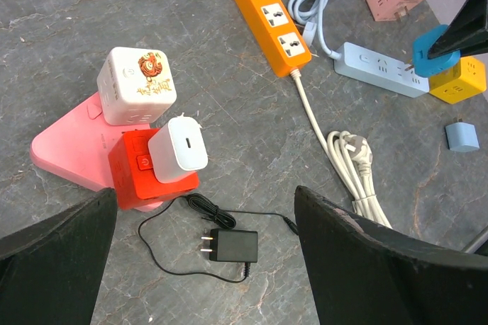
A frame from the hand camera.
To drop the yellow cube located at 459,82 out of the shot soonest, which way should the camera pan, right or left?
=> left
If the arm swaps the places of the yellow cube located at 459,82 and the white power strip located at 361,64, which way does the white power strip travel in the image, left or right?
=> right
From the camera's view, which way should the pale blue block located at 463,142 not be slid if it is meant to get closer to the black adapter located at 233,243 sideways: right or left?
=> right
Someone sees this photo directly on a screen. Which half, left or right, should they look at to find the white power strip?
=> right
If this picture were rotated 90 degrees clockwise, which of the black adapter or the pale blue block located at 463,142 would be further left?
=> the black adapter
With y measured upward from the image's bottom edge, which of the pale blue block located at 463,142 or the white power strip comes first when sorting by y ascending?
=> the pale blue block
